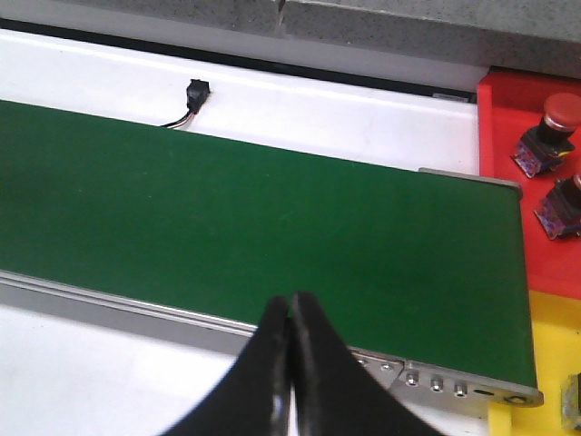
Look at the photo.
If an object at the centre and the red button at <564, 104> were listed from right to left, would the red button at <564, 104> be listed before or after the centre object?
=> Before
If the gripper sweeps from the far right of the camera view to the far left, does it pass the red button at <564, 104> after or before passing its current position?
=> Before
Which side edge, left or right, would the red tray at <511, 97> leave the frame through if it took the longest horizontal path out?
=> Left
